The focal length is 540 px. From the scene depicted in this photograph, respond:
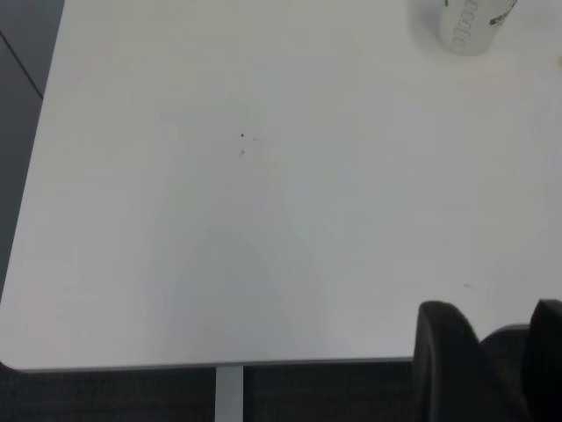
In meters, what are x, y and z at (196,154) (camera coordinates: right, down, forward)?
(-0.094, -0.066, 0.559)

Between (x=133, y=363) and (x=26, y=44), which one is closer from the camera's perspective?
(x=133, y=363)

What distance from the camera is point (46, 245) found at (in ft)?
1.704

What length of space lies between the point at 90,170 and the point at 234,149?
14.9 centimetres

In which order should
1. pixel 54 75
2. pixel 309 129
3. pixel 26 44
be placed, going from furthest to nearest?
pixel 26 44 → pixel 54 75 → pixel 309 129

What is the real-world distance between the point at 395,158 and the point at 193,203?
0.210 m

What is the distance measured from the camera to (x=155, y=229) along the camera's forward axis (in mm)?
524

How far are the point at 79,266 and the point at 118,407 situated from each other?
89.8 cm

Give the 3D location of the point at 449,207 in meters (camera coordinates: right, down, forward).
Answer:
(0.158, -0.010, 0.527)

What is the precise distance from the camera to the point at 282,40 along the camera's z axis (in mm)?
621

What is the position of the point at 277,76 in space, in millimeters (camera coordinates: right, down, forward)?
(-10, -156, 599)

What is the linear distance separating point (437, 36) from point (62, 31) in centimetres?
43.5

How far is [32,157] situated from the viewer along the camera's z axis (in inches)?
22.11

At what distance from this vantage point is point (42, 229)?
0.527m

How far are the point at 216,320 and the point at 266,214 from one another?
113mm

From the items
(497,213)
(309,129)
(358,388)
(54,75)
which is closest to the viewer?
(497,213)

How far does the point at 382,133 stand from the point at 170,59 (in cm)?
25.4

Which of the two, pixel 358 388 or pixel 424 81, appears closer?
pixel 424 81

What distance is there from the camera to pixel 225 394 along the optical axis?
1264 millimetres

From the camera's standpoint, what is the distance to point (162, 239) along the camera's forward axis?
20.45 inches

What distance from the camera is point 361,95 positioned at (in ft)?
1.923

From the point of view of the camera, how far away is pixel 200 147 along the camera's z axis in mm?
563

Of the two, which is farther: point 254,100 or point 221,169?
point 254,100
